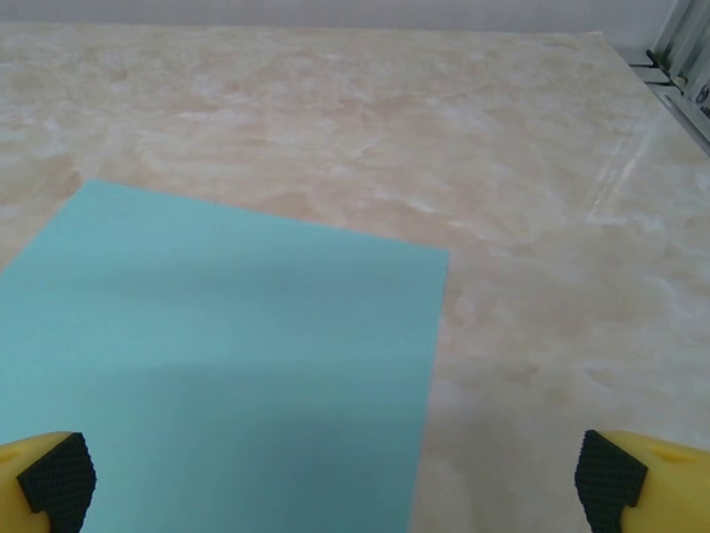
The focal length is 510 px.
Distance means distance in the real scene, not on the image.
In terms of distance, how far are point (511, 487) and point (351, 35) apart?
34.6 centimetres

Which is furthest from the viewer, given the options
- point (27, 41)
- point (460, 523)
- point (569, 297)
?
point (27, 41)

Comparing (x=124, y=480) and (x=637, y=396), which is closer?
(x=124, y=480)

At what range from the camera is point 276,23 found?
41.3 centimetres

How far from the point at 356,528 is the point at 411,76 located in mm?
296

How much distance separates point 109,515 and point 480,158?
0.250 m

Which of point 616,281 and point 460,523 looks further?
point 616,281

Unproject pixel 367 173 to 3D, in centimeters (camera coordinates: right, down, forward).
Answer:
(0.7, -5.1, 28.1)

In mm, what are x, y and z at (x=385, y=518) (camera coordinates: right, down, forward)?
(10, 80, 162)

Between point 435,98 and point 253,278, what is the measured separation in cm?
19.1

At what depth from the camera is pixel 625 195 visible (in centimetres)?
28.3

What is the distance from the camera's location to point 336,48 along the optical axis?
1.248ft

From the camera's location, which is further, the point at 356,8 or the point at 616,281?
the point at 356,8

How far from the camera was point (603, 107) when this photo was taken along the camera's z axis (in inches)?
13.62

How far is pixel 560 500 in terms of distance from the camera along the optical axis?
170 millimetres

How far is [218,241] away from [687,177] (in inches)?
10.50

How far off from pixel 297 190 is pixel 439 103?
129mm

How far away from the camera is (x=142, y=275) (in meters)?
0.221

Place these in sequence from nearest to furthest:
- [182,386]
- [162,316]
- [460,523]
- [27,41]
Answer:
[460,523] → [182,386] → [162,316] → [27,41]

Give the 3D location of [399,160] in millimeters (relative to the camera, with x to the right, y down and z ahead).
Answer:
(25, -60, 290)

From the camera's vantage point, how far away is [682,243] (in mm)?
260

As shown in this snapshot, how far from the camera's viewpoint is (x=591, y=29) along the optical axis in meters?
0.435

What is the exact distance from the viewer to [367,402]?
0.189 m
